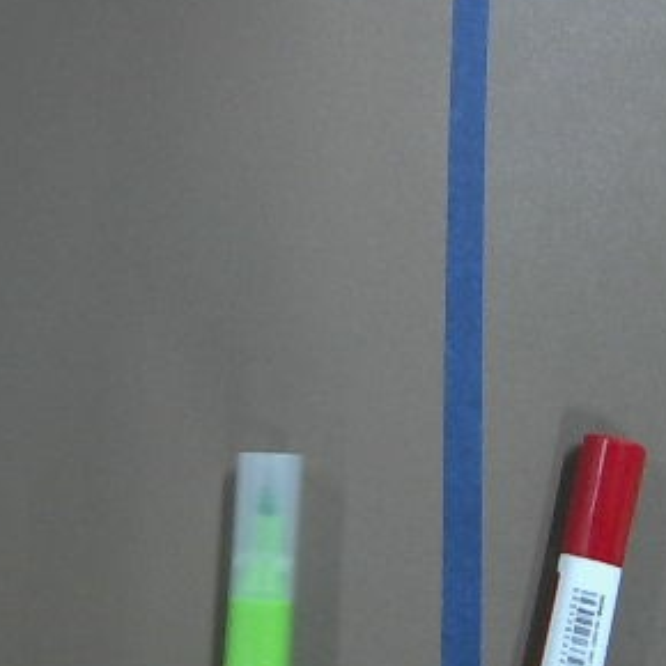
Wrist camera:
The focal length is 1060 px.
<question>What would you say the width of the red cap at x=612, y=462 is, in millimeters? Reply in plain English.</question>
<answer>In reality, the red cap at x=612, y=462 is 16 mm wide.</answer>
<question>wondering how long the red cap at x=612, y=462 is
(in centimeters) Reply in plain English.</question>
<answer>The object referred to as the red cap at x=612, y=462 is roughly 3.1 cm long.</answer>
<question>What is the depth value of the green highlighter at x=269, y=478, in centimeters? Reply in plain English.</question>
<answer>In camera coordinates, the green highlighter at x=269, y=478 has a depth of 27.3 cm.</answer>
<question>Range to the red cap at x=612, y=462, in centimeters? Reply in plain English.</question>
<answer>The red cap at x=612, y=462 sits 26.5 cm from the camera.</answer>
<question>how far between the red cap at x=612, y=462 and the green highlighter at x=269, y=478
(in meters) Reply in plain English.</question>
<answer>The straight-line distance between the red cap at x=612, y=462 and the green highlighter at x=269, y=478 is 0.086 m.</answer>
